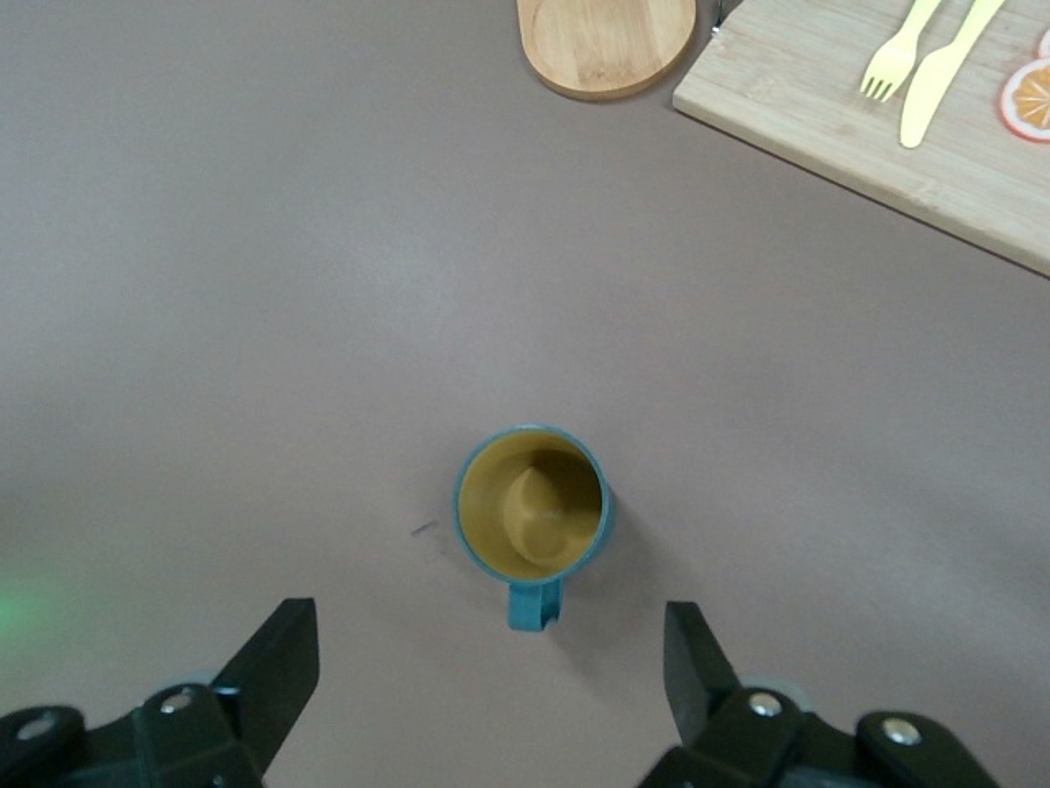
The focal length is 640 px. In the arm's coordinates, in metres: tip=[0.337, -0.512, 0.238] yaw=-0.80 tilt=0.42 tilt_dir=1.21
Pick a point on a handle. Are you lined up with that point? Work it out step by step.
Handle: at (534, 606)
Spot straight below the gripper: (592, 610)
Error right in the image ≈ -0.022 m
Error up in the image ≈ 0.005 m
Image right, in the arm's axes = (cos(yaw), sin(yaw)) = (cos(-0.80), sin(-0.80)) = (0.697, -0.717)
Image up, in the arm's axes = (-sin(yaw), cos(yaw)) = (0.717, 0.697)
Move = error right × image right + error up × image up = -0.022 × (0.697, -0.717) + 0.005 × (0.717, 0.697) = (-0.012, 0.019) m
New position = tip + move = (0.337, -0.512) + (-0.012, 0.019) = (0.325, -0.493) m
Distance to move = √((-0.012)² + 0.019²) = 0.022 m
Lined up (within 0.02 m)? 0.022 ≥ 0.02, so no
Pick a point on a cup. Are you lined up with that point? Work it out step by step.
Cup: at (534, 496)
Spot straight below the gripper: (592, 610)
Error right in the image ≈ -0.036 m
Error up in the image ≈ 0.074 m
Image right, in the arm's axes = (cos(yaw), sin(yaw)) = (cos(-0.80), sin(-0.80)) = (0.697, -0.717)
Image up, in the arm's axes = (-sin(yaw), cos(yaw)) = (0.717, 0.697)
Move = error right × image right + error up × image up = -0.036 × (0.697, -0.717) + 0.074 × (0.717, 0.697) = (0.028, 0.077) m
New position = tip + move = (0.337, -0.512) + (0.028, 0.077) = (0.365, -0.435) m
Distance to move = √(0.028² + 0.077²) = 0.082 m
Lined up (within 0.02 m)? 0.082 ≥ 0.02, so no
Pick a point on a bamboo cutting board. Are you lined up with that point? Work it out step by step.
Bamboo cutting board: at (775, 81)
Spot straight below the gripper: (592, 610)
Error right in the image ≈ 0.150 m
Error up in the image ≈ 0.356 m
Image right, in the arm's axes = (cos(yaw), sin(yaw)) = (cos(-0.80), sin(-0.80)) = (0.697, -0.717)
Image up, in the arm's axes = (-sin(yaw), cos(yaw)) = (0.717, 0.697)
Move = error right × image right + error up × image up = 0.150 × (0.697, -0.717) + 0.356 × (0.717, 0.697) = (0.360, 0.141) m
New position = tip + move = (0.337, -0.512) + (0.360, 0.141) = (0.697, -0.371) m
Distance to move = √(0.360² + 0.141²) = 0.387 m
Lined up (within 0.02 m)? 0.387 ≥ 0.02, so no
